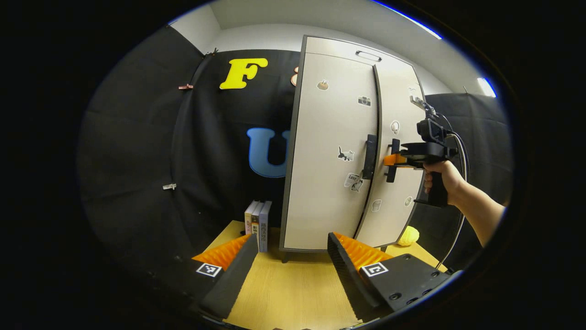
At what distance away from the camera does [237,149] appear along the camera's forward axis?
783 mm

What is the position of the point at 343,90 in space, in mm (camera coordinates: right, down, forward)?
(162, -267, 376)

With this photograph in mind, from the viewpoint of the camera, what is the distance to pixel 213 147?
0.771 meters

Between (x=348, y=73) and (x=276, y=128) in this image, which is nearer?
(x=348, y=73)

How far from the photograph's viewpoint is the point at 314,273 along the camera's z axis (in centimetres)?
45.4

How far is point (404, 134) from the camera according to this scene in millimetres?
378

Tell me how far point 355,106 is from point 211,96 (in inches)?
32.26

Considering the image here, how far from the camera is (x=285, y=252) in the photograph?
59.8 cm

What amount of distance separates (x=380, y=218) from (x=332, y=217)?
19.0 centimetres

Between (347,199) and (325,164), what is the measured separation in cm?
15.2

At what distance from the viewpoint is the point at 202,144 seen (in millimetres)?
761

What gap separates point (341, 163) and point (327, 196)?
0.120 metres

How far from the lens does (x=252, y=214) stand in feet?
1.794

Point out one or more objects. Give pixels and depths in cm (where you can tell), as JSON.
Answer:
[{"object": "wooden table", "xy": [293, 293]}, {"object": "beige double-door shoe cabinet", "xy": [334, 151], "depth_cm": 40.7}]

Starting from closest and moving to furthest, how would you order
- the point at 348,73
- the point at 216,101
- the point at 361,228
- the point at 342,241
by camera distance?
the point at 342,241 → the point at 348,73 → the point at 361,228 → the point at 216,101

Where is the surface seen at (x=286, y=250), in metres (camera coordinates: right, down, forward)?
(-0.017, 0.360, 0.479)

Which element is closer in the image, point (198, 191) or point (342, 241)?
point (342, 241)

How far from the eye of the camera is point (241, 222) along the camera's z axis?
836 millimetres
